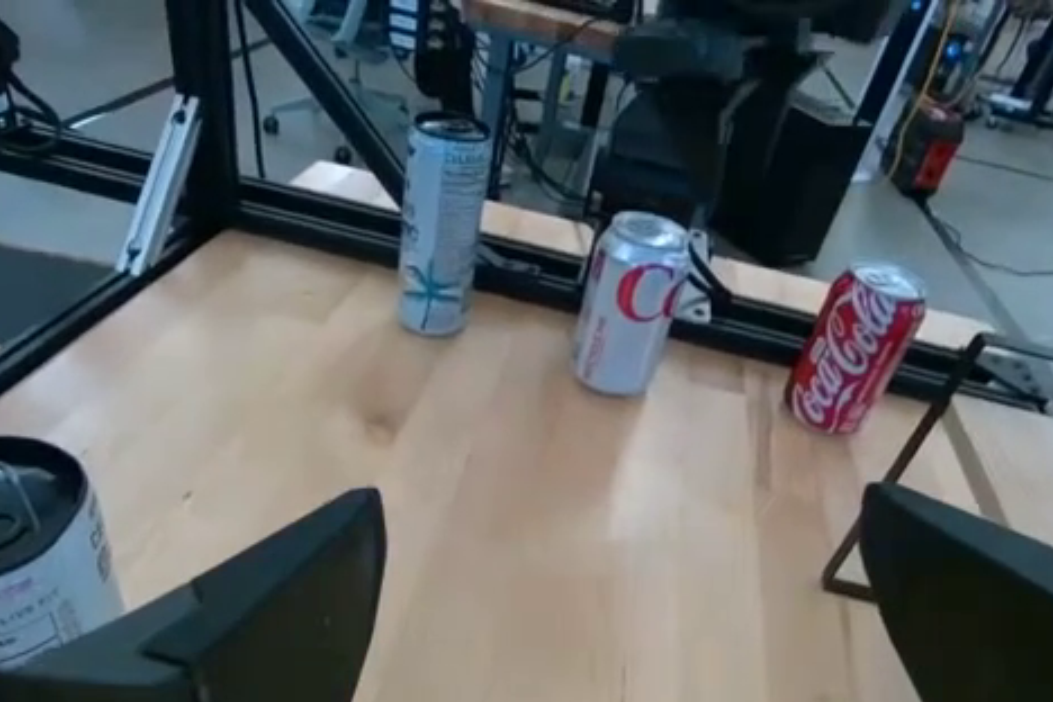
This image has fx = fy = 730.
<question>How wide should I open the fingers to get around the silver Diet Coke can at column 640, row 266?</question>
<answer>Best guess: 63 mm.</answer>
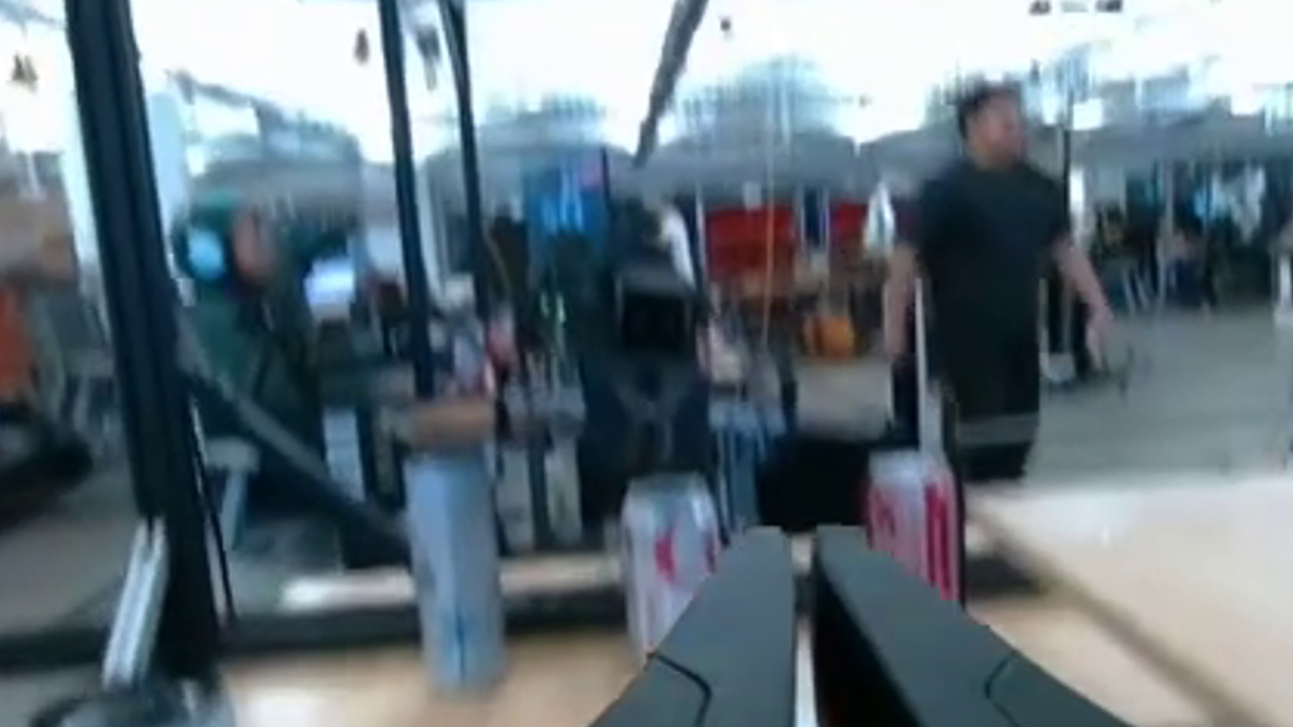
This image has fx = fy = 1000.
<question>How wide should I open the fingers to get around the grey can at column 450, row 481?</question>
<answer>Best guess: 57 mm.</answer>
